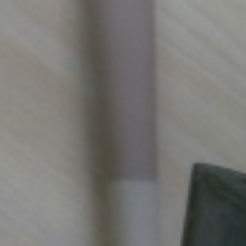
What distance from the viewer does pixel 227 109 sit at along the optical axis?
0.679 feet

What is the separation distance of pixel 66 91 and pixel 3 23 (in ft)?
0.11

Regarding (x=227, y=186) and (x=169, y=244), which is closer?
(x=227, y=186)

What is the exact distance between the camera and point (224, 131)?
0.20m

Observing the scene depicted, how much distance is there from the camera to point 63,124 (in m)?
0.19

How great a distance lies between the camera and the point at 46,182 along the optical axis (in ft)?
0.58

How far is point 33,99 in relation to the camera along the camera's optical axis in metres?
0.19

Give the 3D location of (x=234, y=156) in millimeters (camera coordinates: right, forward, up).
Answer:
(36, 201, -12)

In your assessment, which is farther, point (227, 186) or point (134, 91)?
point (134, 91)

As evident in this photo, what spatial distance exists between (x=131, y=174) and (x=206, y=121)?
0.04 m

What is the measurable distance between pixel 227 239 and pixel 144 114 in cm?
9.6

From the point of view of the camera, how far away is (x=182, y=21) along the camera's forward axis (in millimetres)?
216

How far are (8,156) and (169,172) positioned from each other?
5.4cm

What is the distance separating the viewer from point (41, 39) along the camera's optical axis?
19.8 cm

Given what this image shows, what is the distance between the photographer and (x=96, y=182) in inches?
7.21

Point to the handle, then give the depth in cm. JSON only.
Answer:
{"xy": [124, 86], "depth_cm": 19.1}

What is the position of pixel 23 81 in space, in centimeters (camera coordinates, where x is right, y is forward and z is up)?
(-3.4, 19.0, 1.5)
